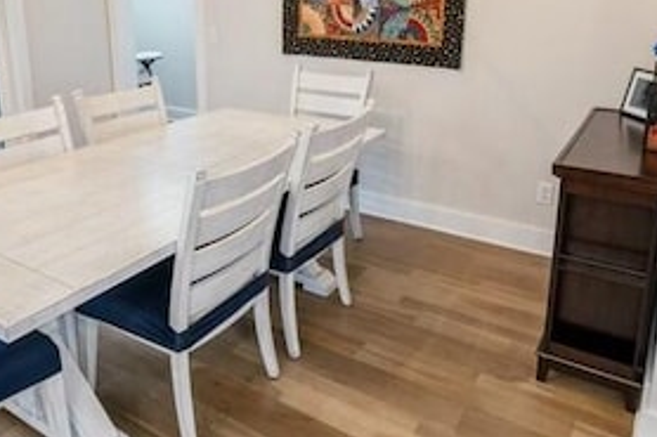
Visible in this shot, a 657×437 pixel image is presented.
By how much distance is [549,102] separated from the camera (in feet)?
9.47

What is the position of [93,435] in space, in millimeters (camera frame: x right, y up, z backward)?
(-715, -624, -1786)

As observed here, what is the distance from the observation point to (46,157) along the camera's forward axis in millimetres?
2207

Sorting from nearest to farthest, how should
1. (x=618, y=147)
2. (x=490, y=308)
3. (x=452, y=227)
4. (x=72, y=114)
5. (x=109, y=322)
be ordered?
1. (x=109, y=322)
2. (x=618, y=147)
3. (x=490, y=308)
4. (x=452, y=227)
5. (x=72, y=114)

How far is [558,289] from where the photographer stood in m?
2.17

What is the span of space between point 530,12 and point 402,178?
1162mm

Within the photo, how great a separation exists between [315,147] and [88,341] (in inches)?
39.4

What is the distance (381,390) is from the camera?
2.19 m

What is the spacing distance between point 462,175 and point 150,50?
3.76 m

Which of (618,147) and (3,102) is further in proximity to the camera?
(3,102)

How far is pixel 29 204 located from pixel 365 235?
6.47ft

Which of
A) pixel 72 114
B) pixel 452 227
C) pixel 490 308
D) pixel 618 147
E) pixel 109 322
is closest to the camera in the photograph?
pixel 109 322

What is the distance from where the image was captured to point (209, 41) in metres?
3.75

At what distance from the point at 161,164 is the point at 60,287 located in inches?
35.1

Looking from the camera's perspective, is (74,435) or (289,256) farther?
(289,256)

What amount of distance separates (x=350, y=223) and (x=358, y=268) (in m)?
0.37

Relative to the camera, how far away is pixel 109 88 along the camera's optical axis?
4.36 m

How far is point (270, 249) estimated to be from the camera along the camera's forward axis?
2.02 meters

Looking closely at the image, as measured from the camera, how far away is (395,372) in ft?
7.50

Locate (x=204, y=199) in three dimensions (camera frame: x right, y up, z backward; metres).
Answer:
(-0.33, 0.06, -1.47)

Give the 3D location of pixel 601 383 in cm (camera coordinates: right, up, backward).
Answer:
(94, -54, -227)

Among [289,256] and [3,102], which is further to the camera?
[3,102]

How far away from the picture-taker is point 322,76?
3023 millimetres
